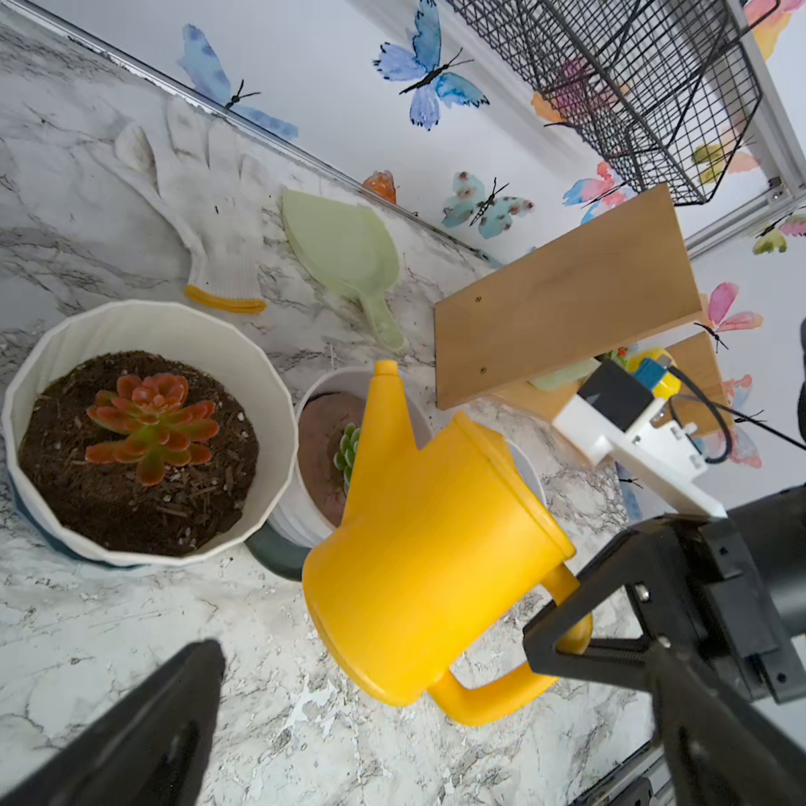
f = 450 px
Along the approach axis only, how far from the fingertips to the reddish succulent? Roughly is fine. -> Approx. 16cm.
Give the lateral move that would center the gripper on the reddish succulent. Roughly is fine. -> Something like 16cm to the left.
